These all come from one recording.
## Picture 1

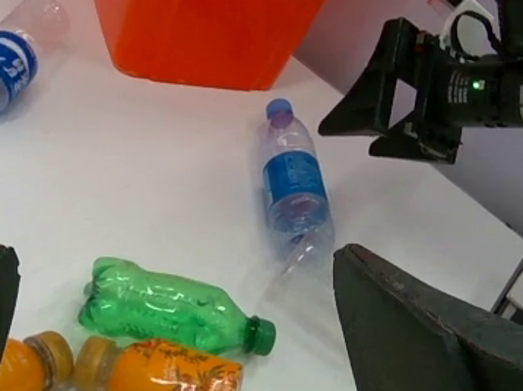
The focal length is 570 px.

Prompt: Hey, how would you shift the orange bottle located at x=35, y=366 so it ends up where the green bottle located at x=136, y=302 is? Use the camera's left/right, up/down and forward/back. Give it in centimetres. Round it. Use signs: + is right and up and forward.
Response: (6, 3, 7)

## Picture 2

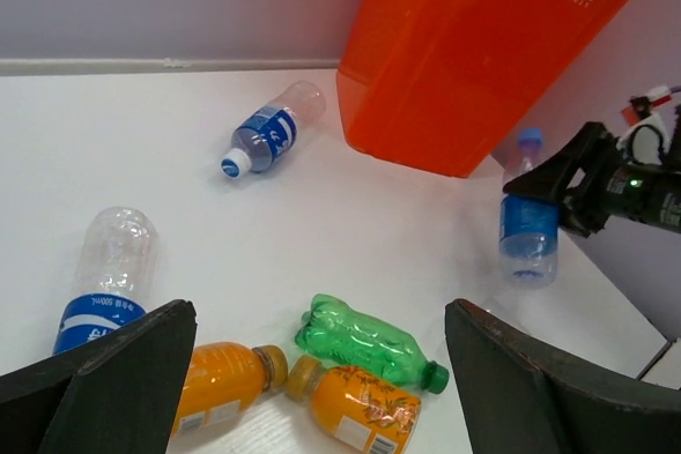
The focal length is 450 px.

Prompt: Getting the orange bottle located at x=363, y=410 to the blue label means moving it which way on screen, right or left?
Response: left

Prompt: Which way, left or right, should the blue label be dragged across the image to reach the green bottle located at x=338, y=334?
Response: right

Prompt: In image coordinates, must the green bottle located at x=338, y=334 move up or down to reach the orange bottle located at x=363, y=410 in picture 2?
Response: down

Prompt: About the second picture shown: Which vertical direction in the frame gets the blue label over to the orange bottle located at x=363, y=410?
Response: down

